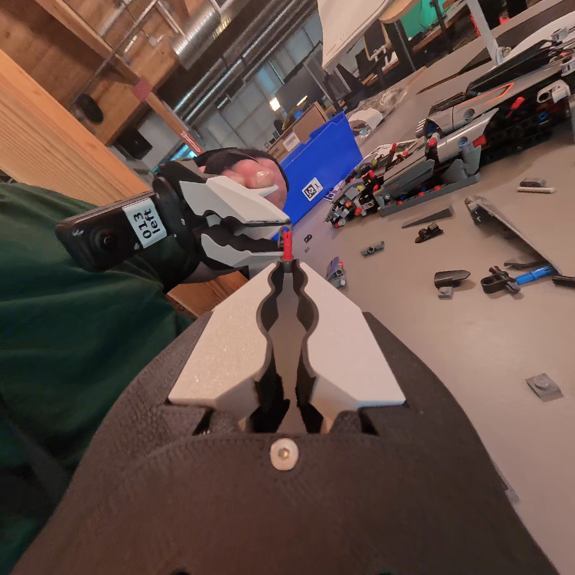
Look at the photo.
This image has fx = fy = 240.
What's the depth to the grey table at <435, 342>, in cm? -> roughly 16 cm
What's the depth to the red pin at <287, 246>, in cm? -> roughly 14 cm
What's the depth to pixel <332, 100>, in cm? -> roughly 161 cm
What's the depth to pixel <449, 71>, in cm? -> roughly 55 cm
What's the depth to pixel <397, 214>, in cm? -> roughly 29 cm
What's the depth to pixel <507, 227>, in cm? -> roughly 17 cm
